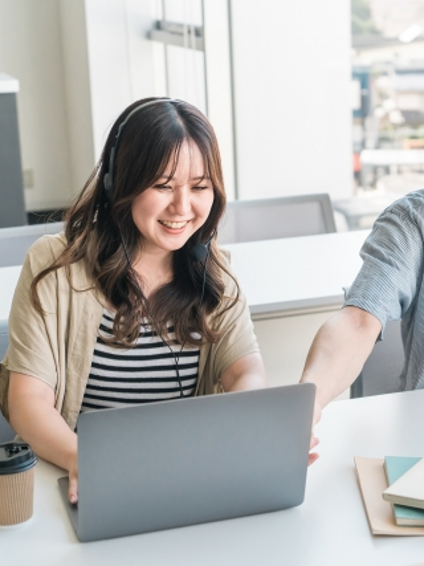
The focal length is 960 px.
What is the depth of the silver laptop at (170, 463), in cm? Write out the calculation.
Endpoints: (57, 481), (308, 445)
Actual size ≈ 31.1 cm
Size in pixels = √((308 − 57)² + (481 − 445)²) = 254 px
Depth = focal length × actual size / size in pixels = 960 × 31.1 / 254 = 117.5 cm
